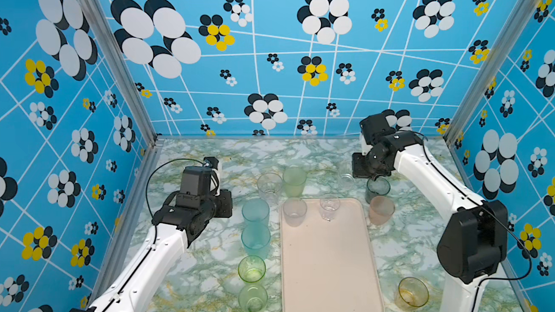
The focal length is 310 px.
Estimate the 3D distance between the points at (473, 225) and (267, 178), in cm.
69.0
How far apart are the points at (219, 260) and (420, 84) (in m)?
0.89
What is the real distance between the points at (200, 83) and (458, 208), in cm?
88.5
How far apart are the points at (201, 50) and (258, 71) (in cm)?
19.3
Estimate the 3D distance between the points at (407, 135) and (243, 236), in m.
0.49
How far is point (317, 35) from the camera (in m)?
0.96
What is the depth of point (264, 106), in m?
1.17
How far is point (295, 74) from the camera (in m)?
1.06
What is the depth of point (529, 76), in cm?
87.9
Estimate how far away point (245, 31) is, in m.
0.94
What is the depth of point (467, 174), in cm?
116.6
